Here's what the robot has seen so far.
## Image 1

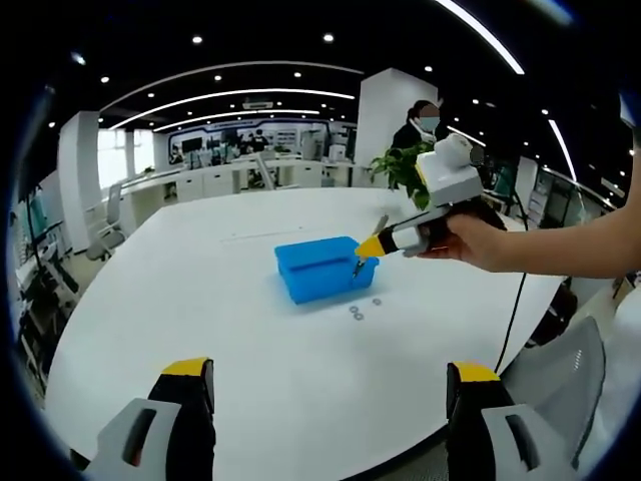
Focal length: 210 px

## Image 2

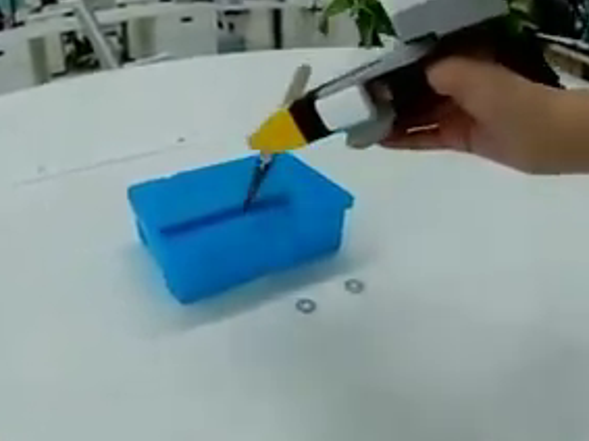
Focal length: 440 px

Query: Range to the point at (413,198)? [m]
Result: 0.49
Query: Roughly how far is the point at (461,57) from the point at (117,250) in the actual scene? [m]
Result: 0.32
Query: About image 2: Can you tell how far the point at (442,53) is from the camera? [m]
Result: 0.22
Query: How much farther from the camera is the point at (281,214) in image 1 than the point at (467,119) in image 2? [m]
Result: 0.46
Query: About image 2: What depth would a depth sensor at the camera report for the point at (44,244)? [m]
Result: 0.38
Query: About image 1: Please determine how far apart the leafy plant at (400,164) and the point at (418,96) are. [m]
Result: 2.71
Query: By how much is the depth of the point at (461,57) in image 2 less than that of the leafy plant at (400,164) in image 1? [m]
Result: 0.46
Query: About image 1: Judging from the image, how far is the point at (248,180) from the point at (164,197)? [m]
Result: 1.86
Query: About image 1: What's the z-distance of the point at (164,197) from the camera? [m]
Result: 2.91
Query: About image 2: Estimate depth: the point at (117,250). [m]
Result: 0.38
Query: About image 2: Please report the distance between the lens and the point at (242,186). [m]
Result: 0.43
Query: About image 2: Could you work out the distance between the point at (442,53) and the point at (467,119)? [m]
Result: 0.05
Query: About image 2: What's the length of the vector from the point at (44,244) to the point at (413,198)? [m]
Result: 0.40
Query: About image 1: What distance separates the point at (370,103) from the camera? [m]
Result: 2.67
